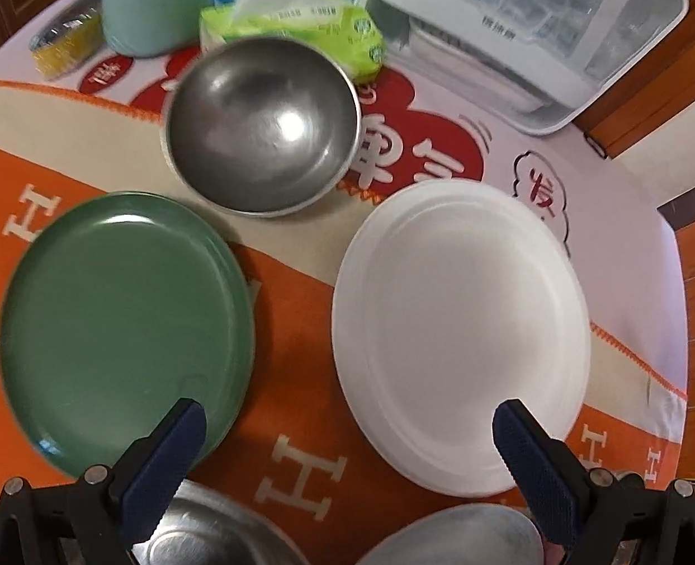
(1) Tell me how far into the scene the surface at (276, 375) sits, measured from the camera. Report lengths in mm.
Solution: 192 mm
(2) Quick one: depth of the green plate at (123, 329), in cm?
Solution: 17.2 cm
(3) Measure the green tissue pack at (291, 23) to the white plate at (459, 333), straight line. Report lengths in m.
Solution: 0.262 m
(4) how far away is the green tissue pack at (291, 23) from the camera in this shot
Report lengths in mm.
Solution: 203 mm
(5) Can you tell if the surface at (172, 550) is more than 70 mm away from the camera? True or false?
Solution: true
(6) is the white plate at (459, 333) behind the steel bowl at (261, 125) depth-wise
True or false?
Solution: true
